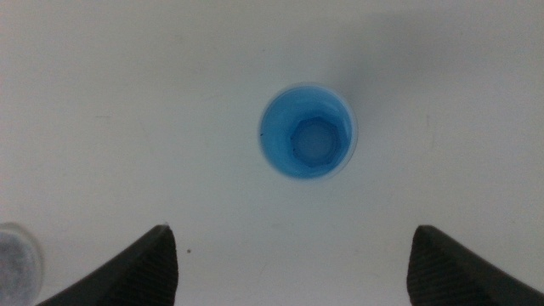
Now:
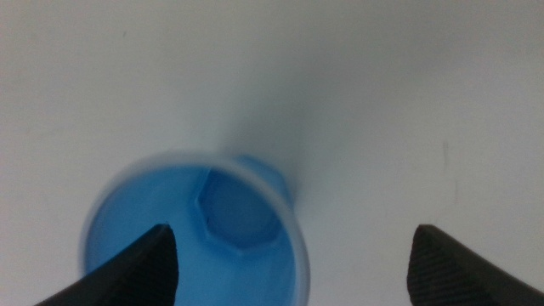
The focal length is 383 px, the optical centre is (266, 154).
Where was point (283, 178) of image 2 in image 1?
[339, 129]
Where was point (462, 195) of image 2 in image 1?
[435, 143]
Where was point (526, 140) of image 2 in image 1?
[470, 116]
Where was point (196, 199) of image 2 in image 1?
[290, 136]
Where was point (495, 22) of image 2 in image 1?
[454, 57]
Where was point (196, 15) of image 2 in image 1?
[302, 43]
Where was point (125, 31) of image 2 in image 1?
[264, 48]
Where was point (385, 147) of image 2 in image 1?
[395, 115]
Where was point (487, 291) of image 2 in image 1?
on the gripper
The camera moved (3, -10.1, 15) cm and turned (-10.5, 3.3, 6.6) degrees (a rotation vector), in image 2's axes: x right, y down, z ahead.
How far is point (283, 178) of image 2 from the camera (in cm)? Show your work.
Match in image 1: (339, 129)
Lens distortion: small
With the camera's turn undone = (339, 129) rotated by (10.5, -3.3, -6.6) degrees = (311, 50)
Disparity in y = 50 - 178 = -128 px
Pixels from centre = 50 - 154 = -104 px
Depth = (focal length · move down - pixels from centre · move ahead) / disparity = (383 · (-10.1) - (-104) · 15) / (-128) = (-3868.3 - (-1560)) / (-128) = -2308.3 / (-128) = 18.0 cm
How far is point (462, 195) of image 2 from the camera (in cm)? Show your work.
Match in image 1: (435, 143)
Lens distortion: small
With the camera's turn undone = (435, 143) rotated by (10.5, -3.3, -6.6) degrees = (407, 54)
Disparity in y = 54 - 195 = -141 px
Pixels from centre = 54 - 154 = -100 px
Depth = (focal length · move down - pixels from centre · move ahead) / disparity = (383 · (-10.1) - (-100) · 15) / (-141) = (-3868.3 - (-1500)) / (-141) = -2368.3 / (-141) = 16.8 cm
